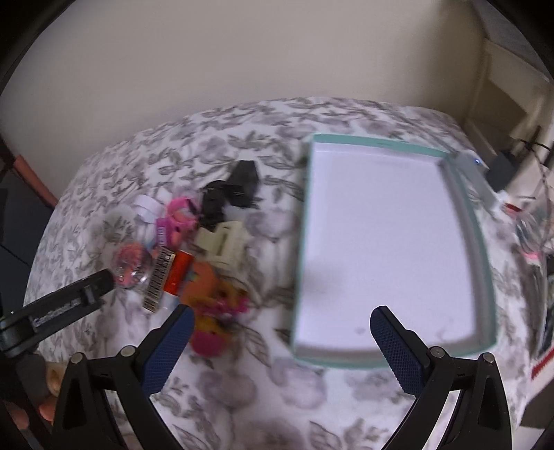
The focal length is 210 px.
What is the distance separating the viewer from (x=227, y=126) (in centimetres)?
38.4

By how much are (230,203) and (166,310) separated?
6.30 inches

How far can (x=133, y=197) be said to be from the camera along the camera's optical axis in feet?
1.085

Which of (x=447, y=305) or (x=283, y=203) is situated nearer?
(x=447, y=305)

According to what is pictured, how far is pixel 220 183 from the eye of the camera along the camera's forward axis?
0.901 ft

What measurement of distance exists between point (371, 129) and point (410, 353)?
37.5cm

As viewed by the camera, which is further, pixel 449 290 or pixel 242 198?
pixel 242 198

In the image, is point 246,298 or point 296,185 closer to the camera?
point 246,298

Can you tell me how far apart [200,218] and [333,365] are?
8.77 inches

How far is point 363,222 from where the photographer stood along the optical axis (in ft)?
0.779

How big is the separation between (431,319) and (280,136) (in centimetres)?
34.8

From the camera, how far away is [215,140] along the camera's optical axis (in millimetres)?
357

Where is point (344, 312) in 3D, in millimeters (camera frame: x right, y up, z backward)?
(62, -67, -195)

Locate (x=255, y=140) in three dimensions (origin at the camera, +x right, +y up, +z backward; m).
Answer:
(-0.043, 0.180, -0.339)

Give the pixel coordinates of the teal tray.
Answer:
(484, 276)

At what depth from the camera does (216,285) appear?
0.210 metres

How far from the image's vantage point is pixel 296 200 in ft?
0.880

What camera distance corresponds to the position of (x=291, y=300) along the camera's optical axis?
8.34 inches
